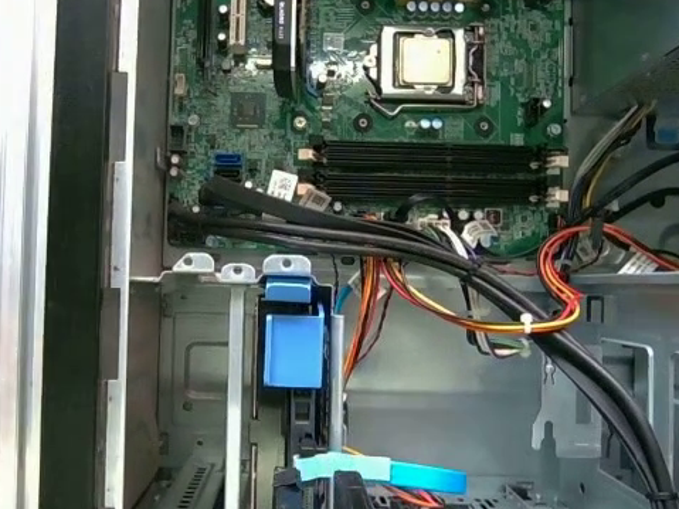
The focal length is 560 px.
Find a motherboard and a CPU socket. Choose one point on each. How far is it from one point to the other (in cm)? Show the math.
Motherboard: pixel (365, 67), depth ≈ 34.6 cm
CPU socket: pixel (418, 65), depth ≈ 34.2 cm
Offset in the image plane ≈ 3.3 cm
Depth offset = 34.6 - 34.2 = 0.4 cm
Distance = √(offset in the image plane² + depth offset²) = √(3.3² + 0.4²) = 3.3 cm
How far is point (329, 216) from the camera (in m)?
0.275
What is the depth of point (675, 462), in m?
0.299
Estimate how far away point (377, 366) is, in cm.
35.8
